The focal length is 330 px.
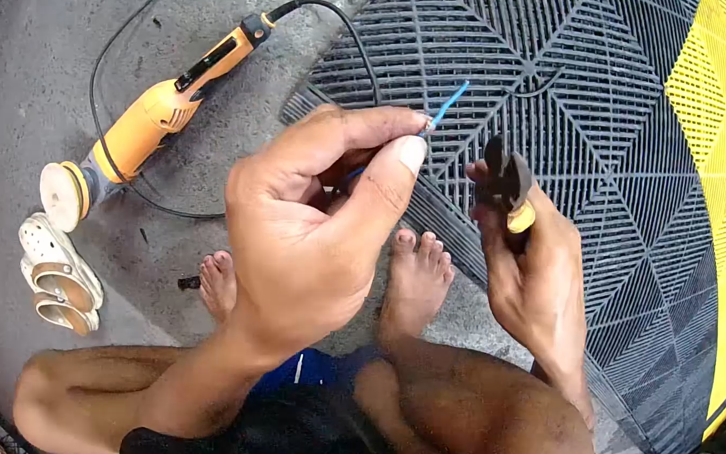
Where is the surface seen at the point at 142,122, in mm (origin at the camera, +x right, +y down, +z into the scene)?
(-271, -130, 327)

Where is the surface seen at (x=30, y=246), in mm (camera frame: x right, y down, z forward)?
(-680, 51, 417)

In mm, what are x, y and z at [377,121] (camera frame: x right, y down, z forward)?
(6, -38, 117)

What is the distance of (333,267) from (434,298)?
36.4 cm

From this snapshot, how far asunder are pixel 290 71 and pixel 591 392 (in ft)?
2.916

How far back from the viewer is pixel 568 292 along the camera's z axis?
16.9 centimetres

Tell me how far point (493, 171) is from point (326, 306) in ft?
1.113

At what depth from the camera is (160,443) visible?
18.1 cm

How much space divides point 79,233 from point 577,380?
0.809m

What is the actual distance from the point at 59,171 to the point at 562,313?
1.785ft

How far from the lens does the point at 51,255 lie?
16.97 inches

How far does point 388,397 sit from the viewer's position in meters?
0.281

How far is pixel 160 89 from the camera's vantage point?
1.069 feet

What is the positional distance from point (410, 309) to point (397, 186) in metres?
0.341

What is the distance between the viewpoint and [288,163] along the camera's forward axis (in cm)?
11.4

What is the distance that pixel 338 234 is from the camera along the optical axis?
0.388 feet

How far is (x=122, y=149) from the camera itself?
1.108ft

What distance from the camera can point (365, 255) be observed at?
0.122m
